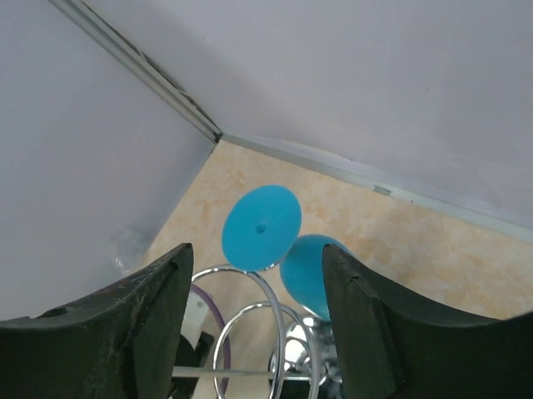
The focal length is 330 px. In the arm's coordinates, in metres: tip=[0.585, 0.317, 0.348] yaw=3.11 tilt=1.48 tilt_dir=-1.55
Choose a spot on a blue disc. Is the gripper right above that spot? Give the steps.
Blue disc: pixel (263, 222)
Where the gripper would land: (400, 351)
Offset right in the image: about -0.045 m
Offset up in the image: about 0.068 m
Image right, in the arm's axes = (cos(yaw), sin(yaw)) = (cos(3.11), sin(3.11)) = (-1.000, 0.032)
Image up, in the arm's axes = (-sin(yaw), cos(yaw)) = (-0.032, -1.000)
Move = offset right * image right + offset up * image up = -0.045 * (-1.000, 0.032) + 0.068 * (-0.032, -1.000) = (0.043, -0.069) m
New position = tip + move = (0.585, 0.317) + (0.043, -0.069) = (0.628, 0.248) m
Distance to move = sqrt(0.043^2 + (-0.069)^2) = 0.081 m
Lined up (within 0.02 m)? 0.081 >= 0.02, so no
